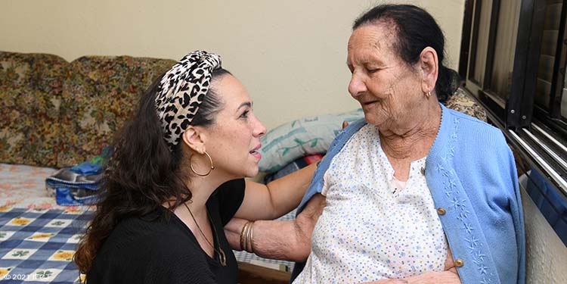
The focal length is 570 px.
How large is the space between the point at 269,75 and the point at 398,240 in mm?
2145

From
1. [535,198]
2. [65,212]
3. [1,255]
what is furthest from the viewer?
[65,212]

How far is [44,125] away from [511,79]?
263 cm

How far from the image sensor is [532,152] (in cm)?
144

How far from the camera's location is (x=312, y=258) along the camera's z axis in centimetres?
156

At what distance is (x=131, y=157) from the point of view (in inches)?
55.5

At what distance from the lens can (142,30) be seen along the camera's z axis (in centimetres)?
350

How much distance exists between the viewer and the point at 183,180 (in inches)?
57.7

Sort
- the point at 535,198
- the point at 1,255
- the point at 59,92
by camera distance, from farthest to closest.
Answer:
the point at 59,92
the point at 1,255
the point at 535,198

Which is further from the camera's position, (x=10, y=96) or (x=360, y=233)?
(x=10, y=96)

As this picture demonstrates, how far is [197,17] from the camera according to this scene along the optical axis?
134 inches

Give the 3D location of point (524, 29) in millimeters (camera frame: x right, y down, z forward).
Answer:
(734, -344, 1736)

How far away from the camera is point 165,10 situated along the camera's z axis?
3432 millimetres

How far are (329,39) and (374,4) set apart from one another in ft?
5.40

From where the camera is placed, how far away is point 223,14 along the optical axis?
3361 mm

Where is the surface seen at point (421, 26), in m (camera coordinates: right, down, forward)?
(0.35, -0.29, 1.43)

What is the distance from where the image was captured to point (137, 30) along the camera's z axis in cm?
351

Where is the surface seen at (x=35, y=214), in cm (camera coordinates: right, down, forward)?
(-116, 34, 266)

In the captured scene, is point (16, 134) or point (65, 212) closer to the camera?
point (65, 212)

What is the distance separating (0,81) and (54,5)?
1.91ft

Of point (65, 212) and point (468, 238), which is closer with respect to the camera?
point (468, 238)

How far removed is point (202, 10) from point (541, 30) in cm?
213

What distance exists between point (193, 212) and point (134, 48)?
2267 millimetres
